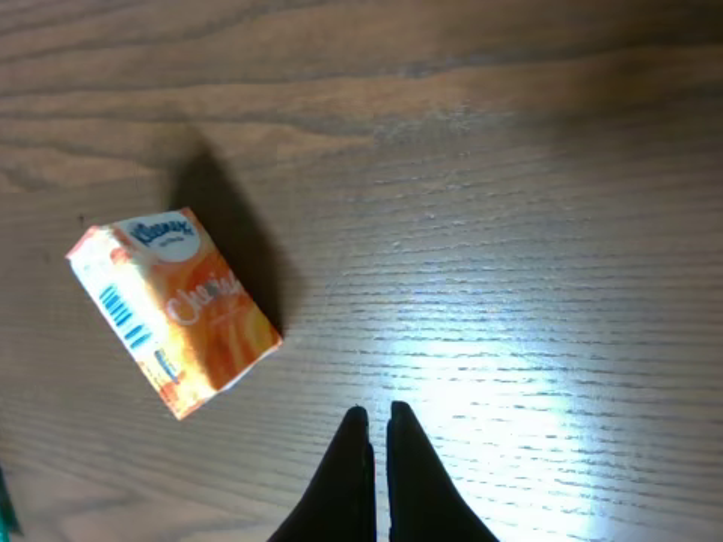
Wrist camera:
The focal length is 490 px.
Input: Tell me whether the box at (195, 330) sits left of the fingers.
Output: yep
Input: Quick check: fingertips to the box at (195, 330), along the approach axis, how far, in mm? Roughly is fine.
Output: 78 millimetres
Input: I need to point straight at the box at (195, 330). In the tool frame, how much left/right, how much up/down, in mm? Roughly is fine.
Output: left 63 millimetres, down 22 millimetres
